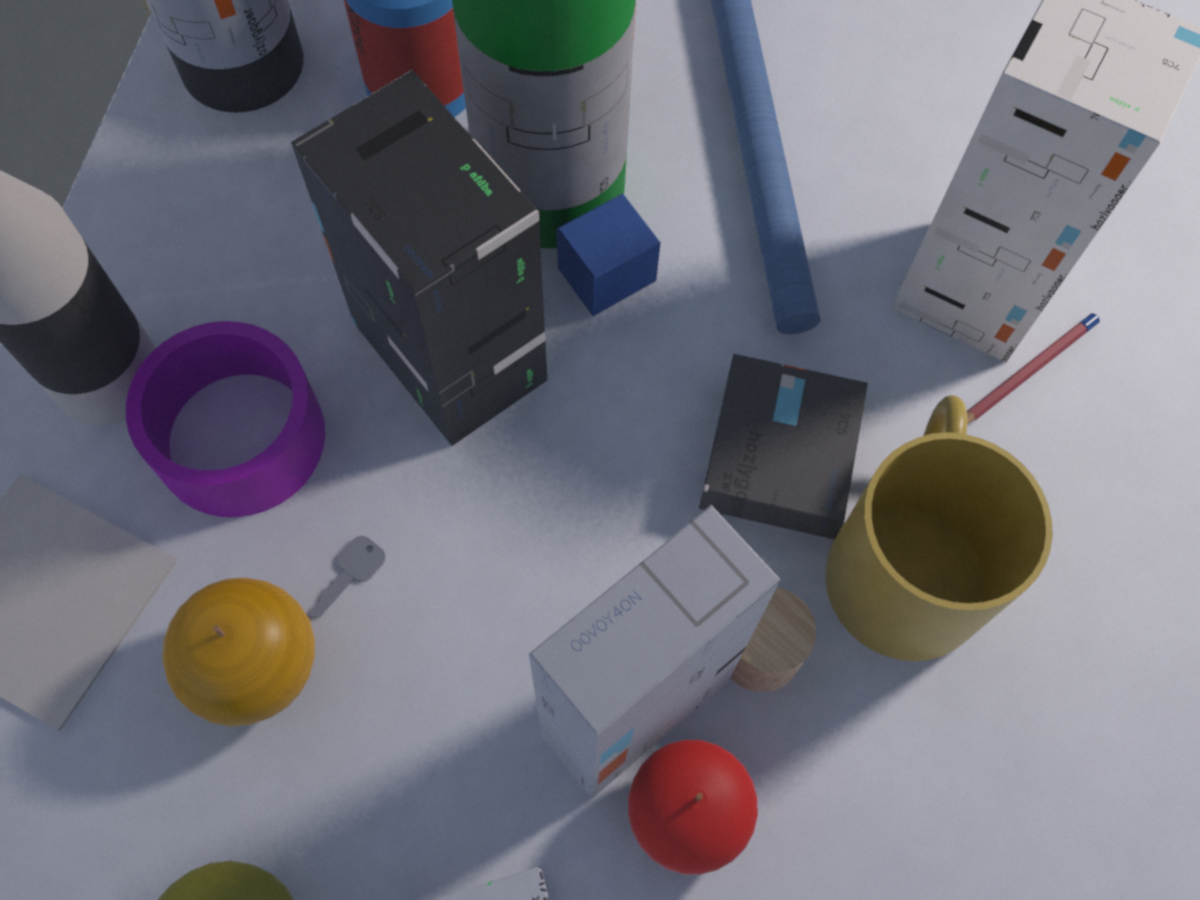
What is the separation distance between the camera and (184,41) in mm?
704

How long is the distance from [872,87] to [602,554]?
346 mm

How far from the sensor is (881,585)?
0.57m

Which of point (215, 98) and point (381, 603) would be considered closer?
point (381, 603)

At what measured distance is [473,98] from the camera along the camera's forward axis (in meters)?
0.63

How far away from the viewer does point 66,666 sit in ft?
2.05

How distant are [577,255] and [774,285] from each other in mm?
112

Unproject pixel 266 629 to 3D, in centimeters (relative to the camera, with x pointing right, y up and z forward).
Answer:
(-15.3, -8.3, 57.5)

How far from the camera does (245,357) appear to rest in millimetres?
672

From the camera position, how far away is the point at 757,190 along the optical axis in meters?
0.72

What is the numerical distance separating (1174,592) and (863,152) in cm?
30.8

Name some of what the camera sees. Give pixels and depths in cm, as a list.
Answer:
- block (608, 254): 67.4 cm

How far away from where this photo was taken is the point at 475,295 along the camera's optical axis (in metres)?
0.56

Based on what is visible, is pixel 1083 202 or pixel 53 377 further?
pixel 53 377

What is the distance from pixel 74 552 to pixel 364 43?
1.046ft

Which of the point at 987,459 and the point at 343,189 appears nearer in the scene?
the point at 343,189

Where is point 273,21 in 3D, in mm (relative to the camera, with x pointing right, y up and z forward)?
(-187, 245, 715)

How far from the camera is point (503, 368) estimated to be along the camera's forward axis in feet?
2.10
